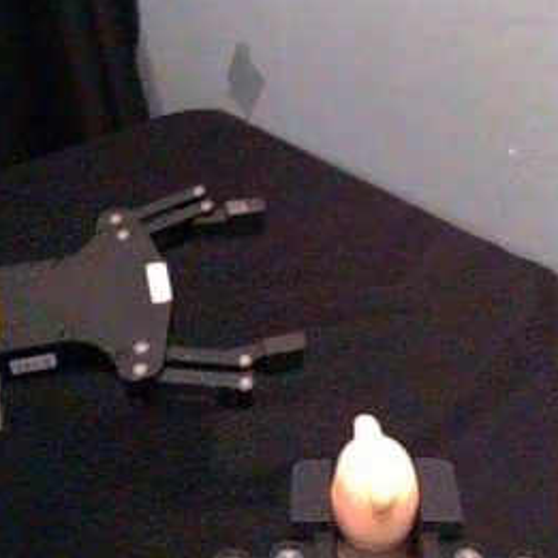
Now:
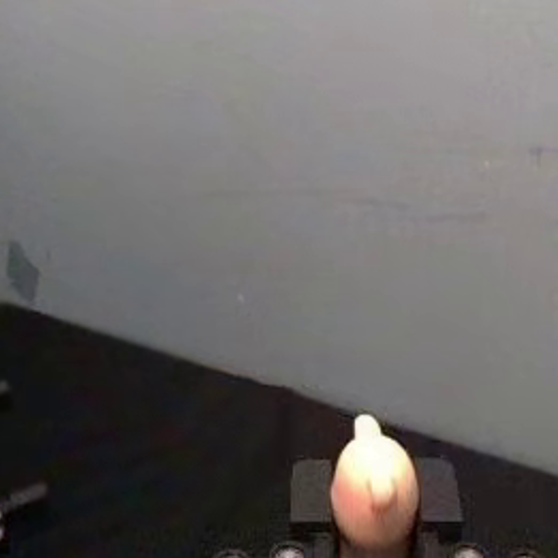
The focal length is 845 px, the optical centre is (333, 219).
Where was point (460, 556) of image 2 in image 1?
on the gripper
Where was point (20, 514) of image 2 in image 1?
[268, 363]
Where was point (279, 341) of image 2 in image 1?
[549, 210]
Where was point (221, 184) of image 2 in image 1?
[526, 7]
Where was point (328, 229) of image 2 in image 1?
out of view
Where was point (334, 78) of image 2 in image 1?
out of view
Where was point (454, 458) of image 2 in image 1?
out of view
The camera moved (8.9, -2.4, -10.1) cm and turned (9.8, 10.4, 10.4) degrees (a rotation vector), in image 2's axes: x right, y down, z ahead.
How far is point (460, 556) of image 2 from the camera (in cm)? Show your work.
In image 1: it moves with the camera, so can't triangulate
Depth by eye ≈ 13.7 cm
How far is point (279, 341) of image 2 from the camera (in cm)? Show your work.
In image 1: (549, 210)
Lens distortion: small
With the camera's turn undone = (549, 210) rotated by (-9.8, -10.4, -10.4) degrees = (401, 329)
Shift in x = 401 - 279 = 122 px
Pixels from centre = 401 - 333 = 68 px
Depth = (focal length * move right - pixels from centre * move ahead) / shift = (845 * 8.9 - 68 * (-10.1)) / 122 = (7520.5 - (-686.8)) / 122 = 8207.3 / 122 = 67.3 cm
